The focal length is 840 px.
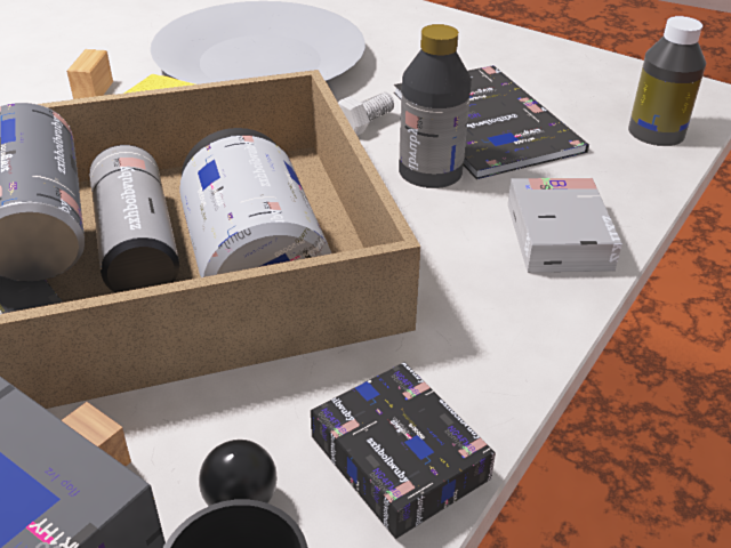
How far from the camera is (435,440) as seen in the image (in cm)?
48.2

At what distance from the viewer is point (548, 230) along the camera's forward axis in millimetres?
636

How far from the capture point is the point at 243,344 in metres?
0.550

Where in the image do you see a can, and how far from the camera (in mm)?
(131, 220), 592 mm

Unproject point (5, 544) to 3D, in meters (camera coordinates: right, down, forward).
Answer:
(-0.158, 0.118, 0.374)

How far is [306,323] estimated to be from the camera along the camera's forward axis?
1.820ft

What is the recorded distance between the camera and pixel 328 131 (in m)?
0.702

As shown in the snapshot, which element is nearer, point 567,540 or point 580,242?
point 580,242

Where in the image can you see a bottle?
[434, 111]

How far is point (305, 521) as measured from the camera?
0.471m

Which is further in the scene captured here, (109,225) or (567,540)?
(567,540)

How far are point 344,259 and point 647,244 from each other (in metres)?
0.276

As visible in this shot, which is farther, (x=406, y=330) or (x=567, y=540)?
(x=567, y=540)

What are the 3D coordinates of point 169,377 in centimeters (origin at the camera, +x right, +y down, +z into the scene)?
(-12.6, 6.7, 54.8)

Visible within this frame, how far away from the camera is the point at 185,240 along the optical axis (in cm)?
66.2

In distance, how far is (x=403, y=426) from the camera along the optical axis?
49.0cm

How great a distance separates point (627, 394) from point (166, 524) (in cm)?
145.4

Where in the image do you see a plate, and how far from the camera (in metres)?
[256, 42], 0.936 metres

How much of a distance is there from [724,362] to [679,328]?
13.0 centimetres

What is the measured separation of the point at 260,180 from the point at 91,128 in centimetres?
20.6

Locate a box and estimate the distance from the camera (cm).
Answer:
(562,225), 64.1 cm
